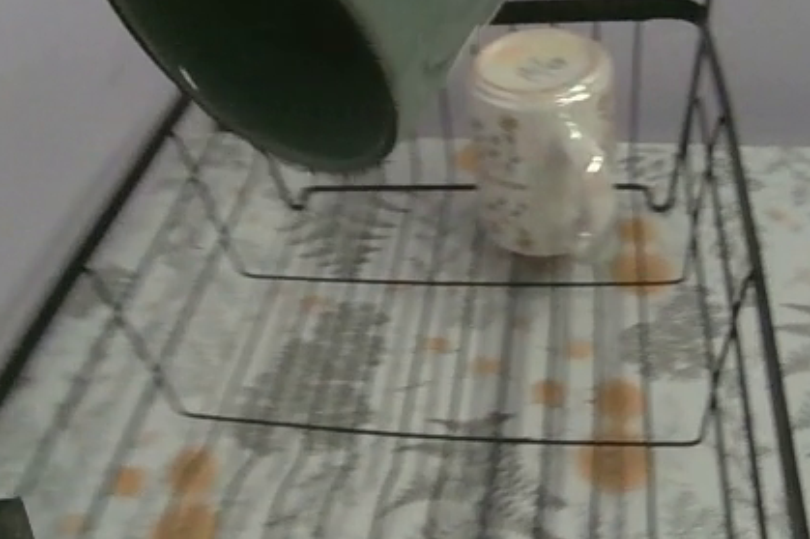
Prompt: If this photo were printed on thin paper and viewed from the printed side, on which side would the cream mug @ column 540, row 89 be: left or right?
Response: right

Prompt: Would it be wrong to say the cream mug is in the right half of the picture?
Response: no

